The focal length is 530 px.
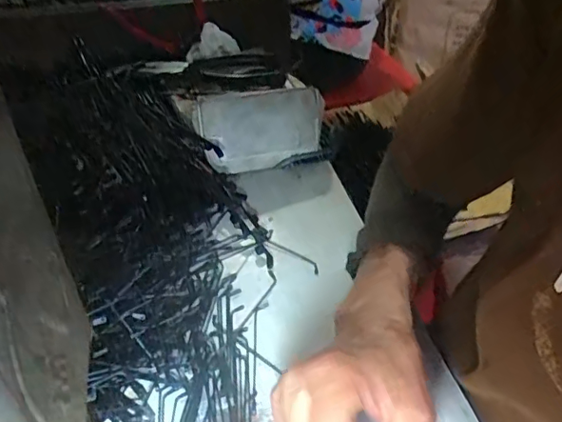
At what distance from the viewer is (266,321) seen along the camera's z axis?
0.396 metres

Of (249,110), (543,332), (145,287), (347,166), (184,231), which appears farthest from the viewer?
(347,166)

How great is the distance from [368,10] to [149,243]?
0.833 meters

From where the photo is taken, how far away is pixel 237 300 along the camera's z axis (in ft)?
1.299

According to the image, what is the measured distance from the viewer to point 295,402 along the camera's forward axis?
26.2 cm

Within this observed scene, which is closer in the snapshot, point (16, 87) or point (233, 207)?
point (16, 87)

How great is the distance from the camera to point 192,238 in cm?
43.8

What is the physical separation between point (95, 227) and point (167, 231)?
0.058 metres

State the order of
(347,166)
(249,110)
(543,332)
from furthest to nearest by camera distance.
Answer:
(347,166), (249,110), (543,332)

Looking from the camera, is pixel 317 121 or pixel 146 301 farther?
pixel 317 121

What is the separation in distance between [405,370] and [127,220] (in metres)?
0.244

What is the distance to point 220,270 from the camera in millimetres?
418

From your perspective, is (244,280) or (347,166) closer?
(244,280)

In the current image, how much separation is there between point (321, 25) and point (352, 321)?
2.692 ft

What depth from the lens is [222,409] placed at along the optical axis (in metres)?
0.333

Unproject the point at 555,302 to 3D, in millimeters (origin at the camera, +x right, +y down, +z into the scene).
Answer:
(121, 40, 236)

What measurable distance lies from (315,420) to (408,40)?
1712 millimetres

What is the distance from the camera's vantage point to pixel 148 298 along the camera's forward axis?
14.53 inches

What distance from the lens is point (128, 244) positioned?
0.405 meters

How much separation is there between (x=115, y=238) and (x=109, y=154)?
7.3cm

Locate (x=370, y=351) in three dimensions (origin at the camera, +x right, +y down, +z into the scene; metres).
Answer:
(0.046, 0.073, 0.278)

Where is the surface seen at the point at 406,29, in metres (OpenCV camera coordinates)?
(0.410, -0.594, 1.725)

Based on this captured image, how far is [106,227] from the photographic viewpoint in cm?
40.7
